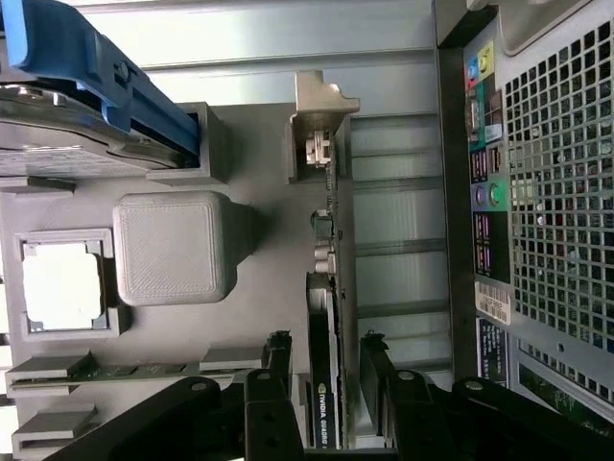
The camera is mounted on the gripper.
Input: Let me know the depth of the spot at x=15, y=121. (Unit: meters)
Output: 0.094
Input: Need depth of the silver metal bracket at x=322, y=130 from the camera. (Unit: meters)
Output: 0.147
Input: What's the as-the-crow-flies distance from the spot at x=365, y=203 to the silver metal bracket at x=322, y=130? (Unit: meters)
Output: 0.099
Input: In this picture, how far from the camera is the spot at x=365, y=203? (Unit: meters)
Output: 0.239
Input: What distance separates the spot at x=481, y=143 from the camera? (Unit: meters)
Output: 0.206
